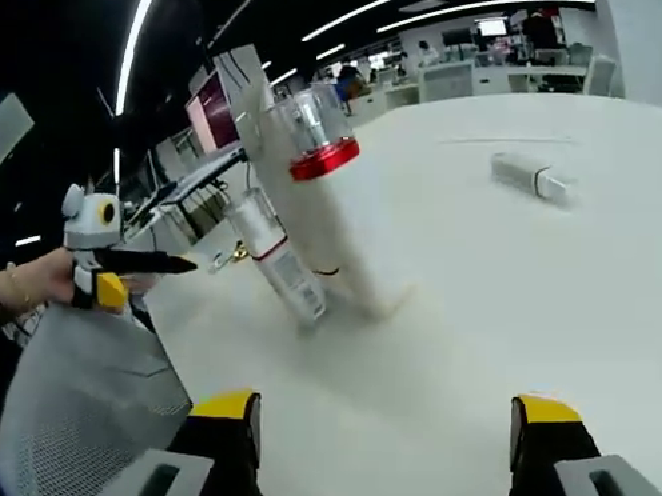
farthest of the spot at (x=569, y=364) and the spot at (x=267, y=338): the spot at (x=267, y=338)
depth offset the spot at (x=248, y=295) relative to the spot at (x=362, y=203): 163 millimeters
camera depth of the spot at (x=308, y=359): 212 millimeters
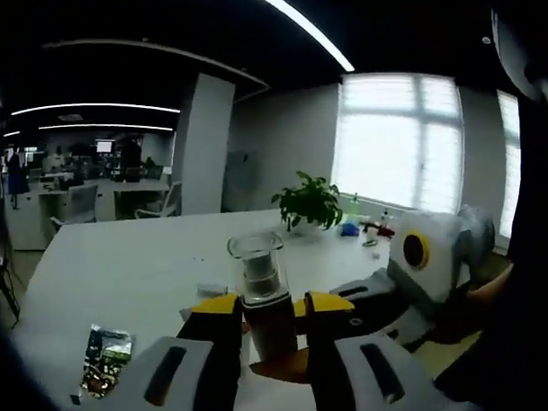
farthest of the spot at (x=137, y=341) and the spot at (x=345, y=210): the spot at (x=345, y=210)
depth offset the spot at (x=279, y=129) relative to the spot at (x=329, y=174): 595 millimeters
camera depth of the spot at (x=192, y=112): 2597 millimeters
